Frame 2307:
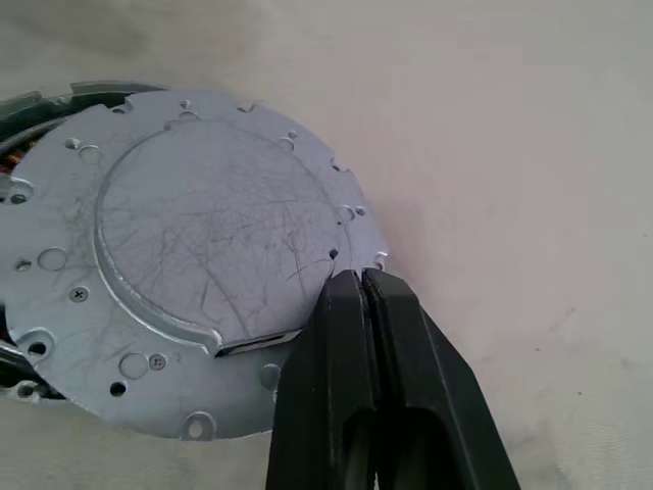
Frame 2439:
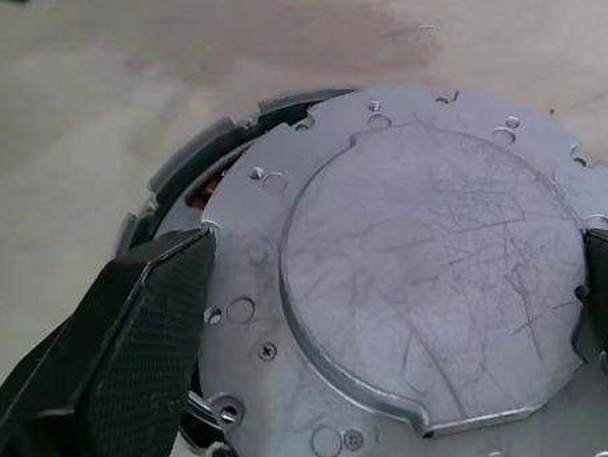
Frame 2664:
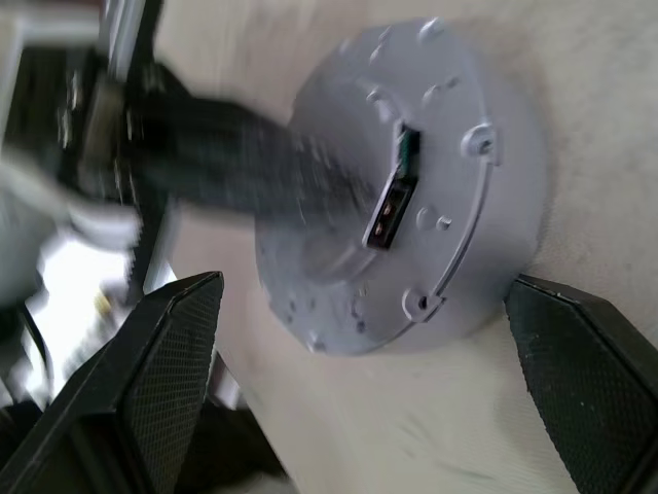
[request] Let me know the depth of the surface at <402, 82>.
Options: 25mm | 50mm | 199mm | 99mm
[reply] 99mm
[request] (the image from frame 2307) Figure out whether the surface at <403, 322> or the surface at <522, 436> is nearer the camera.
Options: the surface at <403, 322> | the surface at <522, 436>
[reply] the surface at <403, 322>
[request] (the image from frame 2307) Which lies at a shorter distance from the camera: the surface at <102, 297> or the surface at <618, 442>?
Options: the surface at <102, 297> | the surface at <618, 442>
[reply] the surface at <102, 297>
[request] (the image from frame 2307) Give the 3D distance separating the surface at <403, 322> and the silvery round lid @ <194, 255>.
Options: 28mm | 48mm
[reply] 48mm
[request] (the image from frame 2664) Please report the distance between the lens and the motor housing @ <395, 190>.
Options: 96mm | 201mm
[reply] 96mm
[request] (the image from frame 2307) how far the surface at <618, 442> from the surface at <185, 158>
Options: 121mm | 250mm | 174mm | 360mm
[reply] 174mm
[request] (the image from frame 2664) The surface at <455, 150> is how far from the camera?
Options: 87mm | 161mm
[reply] 87mm
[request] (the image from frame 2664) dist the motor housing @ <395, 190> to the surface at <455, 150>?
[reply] 16mm
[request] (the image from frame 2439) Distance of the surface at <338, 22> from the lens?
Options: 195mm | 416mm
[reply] 195mm
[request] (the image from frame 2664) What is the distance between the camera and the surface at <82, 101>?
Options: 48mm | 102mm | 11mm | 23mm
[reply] 102mm
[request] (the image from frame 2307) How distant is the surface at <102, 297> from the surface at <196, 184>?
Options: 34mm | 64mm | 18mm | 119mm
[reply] 34mm
